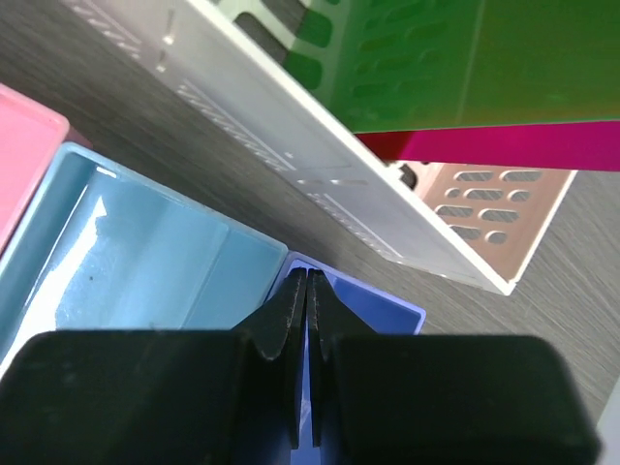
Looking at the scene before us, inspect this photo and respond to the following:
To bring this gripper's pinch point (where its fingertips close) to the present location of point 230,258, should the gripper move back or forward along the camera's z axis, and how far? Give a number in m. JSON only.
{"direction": "forward", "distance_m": 0.029}

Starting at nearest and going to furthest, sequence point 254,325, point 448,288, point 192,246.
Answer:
point 254,325
point 192,246
point 448,288

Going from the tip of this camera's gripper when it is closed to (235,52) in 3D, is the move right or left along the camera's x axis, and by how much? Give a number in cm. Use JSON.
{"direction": "left", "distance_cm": 1.8}

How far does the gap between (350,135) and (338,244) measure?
0.11 m

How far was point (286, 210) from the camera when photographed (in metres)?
0.21

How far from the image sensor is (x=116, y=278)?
17.1 centimetres

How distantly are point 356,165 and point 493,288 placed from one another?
0.283 ft

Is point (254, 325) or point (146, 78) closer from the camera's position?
point (254, 325)

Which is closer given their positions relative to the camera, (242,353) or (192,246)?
(242,353)

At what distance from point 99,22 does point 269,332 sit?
0.484ft

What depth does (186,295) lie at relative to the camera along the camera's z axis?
183 mm

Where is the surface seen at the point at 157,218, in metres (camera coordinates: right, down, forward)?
(-0.071, -0.006, 0.174)

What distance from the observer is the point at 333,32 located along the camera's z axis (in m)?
0.19

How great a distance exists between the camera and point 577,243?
0.33m

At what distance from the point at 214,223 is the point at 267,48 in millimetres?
92

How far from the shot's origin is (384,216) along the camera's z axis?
0.541ft

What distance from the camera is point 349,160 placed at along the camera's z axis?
0.426 ft

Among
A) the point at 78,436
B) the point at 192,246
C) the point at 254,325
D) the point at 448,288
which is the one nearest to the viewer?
the point at 78,436

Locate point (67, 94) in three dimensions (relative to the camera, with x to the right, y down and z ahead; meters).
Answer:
(-0.104, -0.059, 0.159)

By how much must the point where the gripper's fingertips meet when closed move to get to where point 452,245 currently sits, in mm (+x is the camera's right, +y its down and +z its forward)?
(57, -13, -4)

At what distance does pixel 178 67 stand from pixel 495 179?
0.17m

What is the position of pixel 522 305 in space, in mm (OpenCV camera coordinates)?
(171, 59, 305)

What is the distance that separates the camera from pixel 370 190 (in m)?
0.14

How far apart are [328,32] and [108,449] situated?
7.87 inches

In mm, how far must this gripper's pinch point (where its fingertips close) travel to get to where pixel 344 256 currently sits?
82

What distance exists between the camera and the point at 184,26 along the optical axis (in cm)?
10.9

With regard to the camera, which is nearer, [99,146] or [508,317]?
[99,146]
